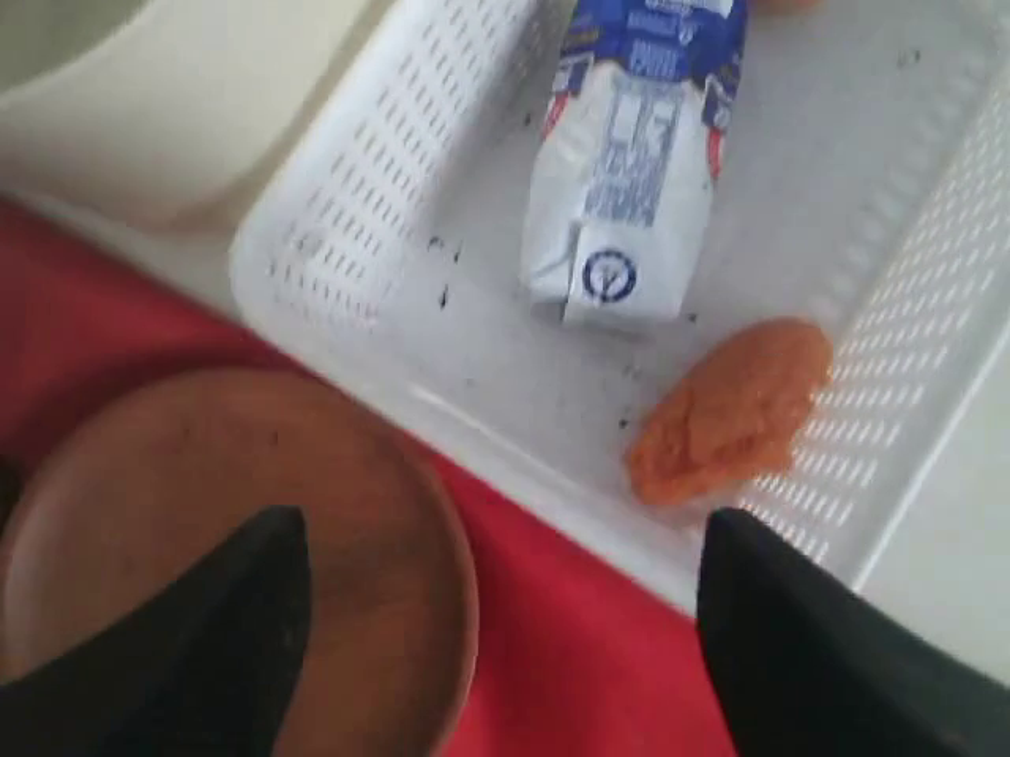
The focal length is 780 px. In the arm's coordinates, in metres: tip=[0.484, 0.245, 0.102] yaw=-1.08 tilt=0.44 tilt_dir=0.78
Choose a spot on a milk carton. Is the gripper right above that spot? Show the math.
Milk carton: pixel (632, 158)
Going straight down, the gripper lands at: (530, 526)
Error right in the picture ≈ 0.021 m
Error up in the picture ≈ 0.088 m
Picture right, in the arm's axes = (cos(yaw), sin(yaw)) = (cos(-1.08), sin(-1.08)) = (0.471, -0.882)
Picture up, in the arm's axes = (-sin(yaw), cos(yaw)) = (0.882, 0.471)
Move = error right × picture right + error up × picture up = 0.021 × (0.471, -0.882) + 0.088 × (0.882, 0.471) = (0.088, 0.023) m
Target = tip + move = (0.484, 0.245) + (0.088, 0.023) = (0.572, 0.268) m
Length of the move = √(0.088² + 0.023²) = 0.091 m
Lined up (within 0.02 m)? 0.091 ≥ 0.02, so no
